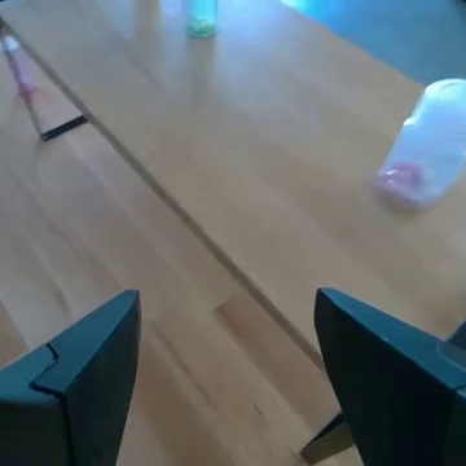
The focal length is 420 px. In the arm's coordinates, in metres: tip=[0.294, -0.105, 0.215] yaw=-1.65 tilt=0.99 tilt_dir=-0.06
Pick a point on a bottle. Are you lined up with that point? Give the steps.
Bottle: at (440, 137)
Spot straight below the gripper: (219, 450)
Offset right in the image ≈ 0.103 m
Offset up in the image ≈ 0.103 m
Image right, in the arm's axes = (cos(yaw), sin(yaw)) = (cos(-1.65), sin(-1.65)) = (-0.079, -0.997)
Image up, in the arm's axes = (-sin(yaw), cos(yaw)) = (0.997, -0.079)
Move = offset right * image right + offset up * image up = 0.103 * (-0.079, -0.997) + 0.103 * (0.997, -0.079) = (0.095, -0.111) m
New position = tip + move = (0.294, -0.105) + (0.095, -0.111) = (0.389, -0.216) m
Length of the move = sqrt(0.095^2 + (-0.111)^2) = 0.146 m
Lined up (within 0.02 m)? 0.146 >= 0.02, so no
